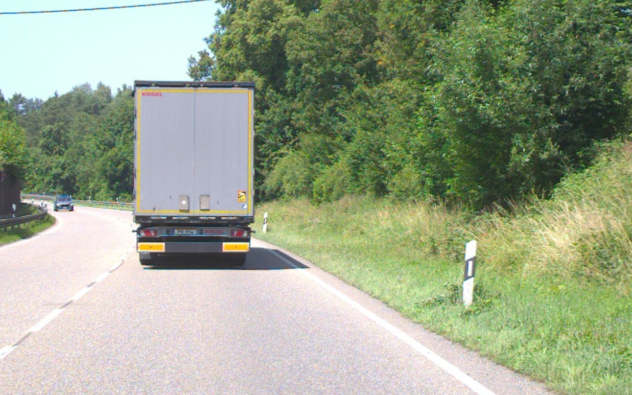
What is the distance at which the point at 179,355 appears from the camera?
16550 millimetres

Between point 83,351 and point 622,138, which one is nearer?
point 83,351

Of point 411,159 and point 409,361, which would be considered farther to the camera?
point 411,159

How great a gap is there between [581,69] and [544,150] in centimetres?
213

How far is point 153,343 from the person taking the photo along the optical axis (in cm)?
1784

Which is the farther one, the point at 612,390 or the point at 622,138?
the point at 622,138

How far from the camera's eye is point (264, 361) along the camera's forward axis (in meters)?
16.0

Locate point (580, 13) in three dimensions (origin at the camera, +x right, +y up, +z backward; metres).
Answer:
(6.53, 4.53, -43.64)

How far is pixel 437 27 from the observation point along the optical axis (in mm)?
47930

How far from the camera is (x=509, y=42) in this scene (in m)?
42.1

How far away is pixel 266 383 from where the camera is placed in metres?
14.2

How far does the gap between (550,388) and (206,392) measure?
279 centimetres

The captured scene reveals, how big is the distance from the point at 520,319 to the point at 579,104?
83.4ft

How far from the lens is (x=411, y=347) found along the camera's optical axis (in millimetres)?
17629

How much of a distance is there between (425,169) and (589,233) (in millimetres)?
32259

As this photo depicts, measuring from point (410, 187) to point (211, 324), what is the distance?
46012mm

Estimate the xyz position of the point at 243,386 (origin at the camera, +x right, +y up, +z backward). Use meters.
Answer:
(-0.57, -1.50, -13.94)

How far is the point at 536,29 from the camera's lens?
138ft

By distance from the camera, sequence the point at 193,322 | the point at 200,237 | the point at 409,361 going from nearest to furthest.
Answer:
the point at 409,361
the point at 193,322
the point at 200,237

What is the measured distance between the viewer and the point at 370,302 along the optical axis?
2523 centimetres

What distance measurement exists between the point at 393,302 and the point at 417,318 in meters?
3.42

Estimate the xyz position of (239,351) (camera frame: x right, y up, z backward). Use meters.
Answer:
(-0.74, -1.50, -17.04)

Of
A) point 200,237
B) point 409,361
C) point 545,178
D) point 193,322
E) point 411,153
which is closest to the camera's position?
point 409,361
